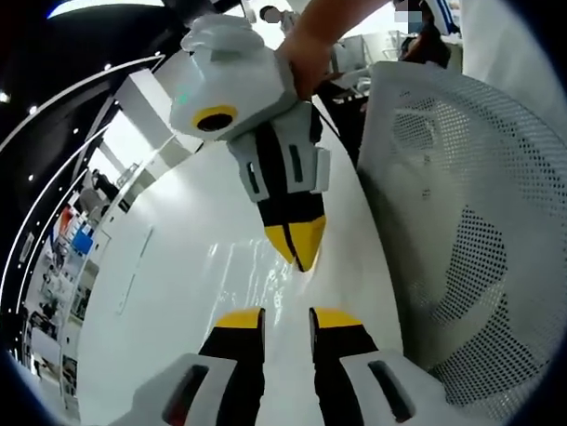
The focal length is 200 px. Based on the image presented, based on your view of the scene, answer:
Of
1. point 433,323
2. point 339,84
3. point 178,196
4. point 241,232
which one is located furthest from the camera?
point 339,84

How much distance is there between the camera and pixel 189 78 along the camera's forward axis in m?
0.08

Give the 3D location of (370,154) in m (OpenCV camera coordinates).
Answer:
(0.121, -0.081, 0.247)

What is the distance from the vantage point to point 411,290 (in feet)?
0.50

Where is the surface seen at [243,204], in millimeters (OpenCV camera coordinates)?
(-74, -16, 357)

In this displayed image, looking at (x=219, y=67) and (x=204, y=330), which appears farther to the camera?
(x=204, y=330)

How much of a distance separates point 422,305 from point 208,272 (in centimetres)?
28.6

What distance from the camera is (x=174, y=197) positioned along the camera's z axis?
583mm

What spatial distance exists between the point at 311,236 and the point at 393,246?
0.11 meters

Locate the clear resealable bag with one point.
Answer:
(251, 277)

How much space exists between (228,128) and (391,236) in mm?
197

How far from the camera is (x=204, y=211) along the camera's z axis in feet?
1.35

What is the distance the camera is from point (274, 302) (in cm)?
20.3

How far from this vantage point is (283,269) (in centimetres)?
22.8

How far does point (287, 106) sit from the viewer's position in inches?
4.67

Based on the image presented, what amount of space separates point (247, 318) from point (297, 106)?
0.443ft

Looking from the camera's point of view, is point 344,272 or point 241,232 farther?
point 241,232

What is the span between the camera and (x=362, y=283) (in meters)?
0.17
